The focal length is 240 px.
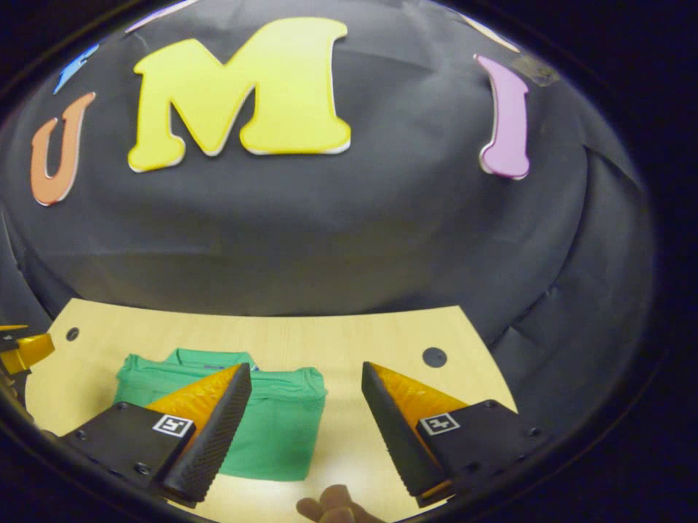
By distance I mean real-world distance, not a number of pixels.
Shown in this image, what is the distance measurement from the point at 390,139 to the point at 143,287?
1.843 ft

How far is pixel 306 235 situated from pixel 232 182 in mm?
144

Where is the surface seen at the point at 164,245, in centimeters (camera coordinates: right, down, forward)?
(-31.3, -3.6, 30.8)

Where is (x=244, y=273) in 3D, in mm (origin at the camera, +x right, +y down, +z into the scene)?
(-181, 24, 378)

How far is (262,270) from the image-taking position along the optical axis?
380mm

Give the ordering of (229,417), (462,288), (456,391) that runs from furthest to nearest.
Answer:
(462,288) → (456,391) → (229,417)

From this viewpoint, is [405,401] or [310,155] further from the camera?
[310,155]

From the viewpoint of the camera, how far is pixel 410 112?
0.852 feet

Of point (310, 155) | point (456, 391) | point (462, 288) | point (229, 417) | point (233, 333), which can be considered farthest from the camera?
point (462, 288)

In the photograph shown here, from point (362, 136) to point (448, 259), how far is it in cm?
29.3

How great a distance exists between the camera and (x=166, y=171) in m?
0.242

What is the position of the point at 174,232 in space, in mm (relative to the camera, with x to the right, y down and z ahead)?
(-282, -59, 300)

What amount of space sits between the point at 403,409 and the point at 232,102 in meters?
0.388

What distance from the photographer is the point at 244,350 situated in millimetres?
372

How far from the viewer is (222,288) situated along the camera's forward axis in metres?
0.391

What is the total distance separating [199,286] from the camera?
0.379 metres

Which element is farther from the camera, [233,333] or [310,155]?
[233,333]

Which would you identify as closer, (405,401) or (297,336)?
(405,401)

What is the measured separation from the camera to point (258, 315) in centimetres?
45.9

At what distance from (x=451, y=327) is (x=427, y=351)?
0.102 m

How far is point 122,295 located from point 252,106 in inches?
21.31

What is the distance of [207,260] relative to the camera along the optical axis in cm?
34.6

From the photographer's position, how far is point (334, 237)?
1.183ft
